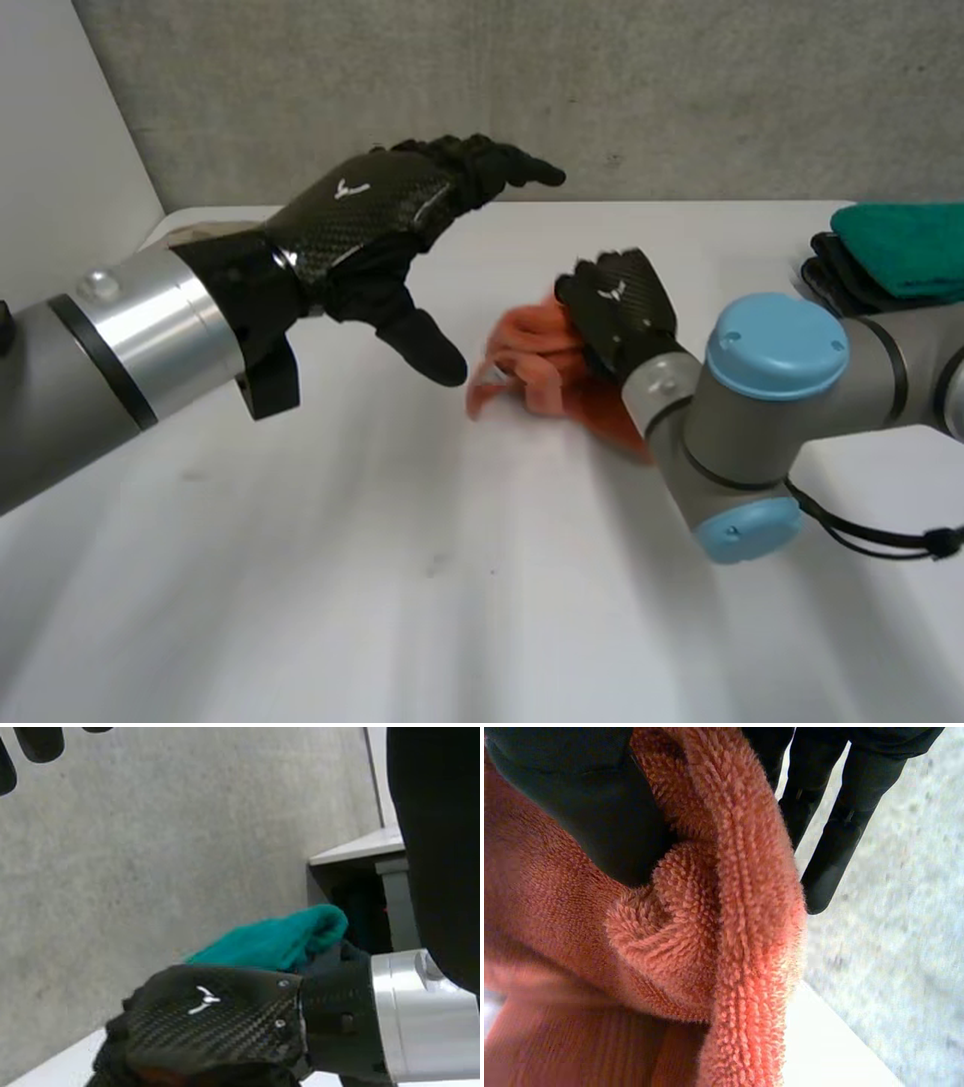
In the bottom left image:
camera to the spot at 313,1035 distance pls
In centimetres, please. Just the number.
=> 25
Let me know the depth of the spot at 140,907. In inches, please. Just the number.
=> 41
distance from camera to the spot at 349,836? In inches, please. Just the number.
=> 90
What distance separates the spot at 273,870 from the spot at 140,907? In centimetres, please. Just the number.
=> 64
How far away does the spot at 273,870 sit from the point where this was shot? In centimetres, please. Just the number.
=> 159
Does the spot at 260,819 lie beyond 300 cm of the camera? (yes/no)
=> No.
